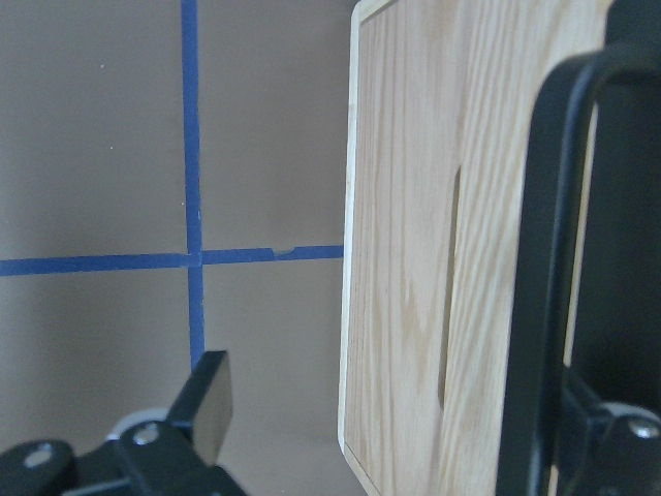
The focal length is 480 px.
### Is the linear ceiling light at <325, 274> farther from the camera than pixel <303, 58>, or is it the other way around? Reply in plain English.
I can't answer that: there isn't a linear ceiling light in the photo.

### Give a pixel on any bar, and its distance along the optical axis in centimetres.
<542, 289>, 11.9 centimetres

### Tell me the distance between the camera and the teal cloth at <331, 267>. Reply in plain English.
I don't see a teal cloth.

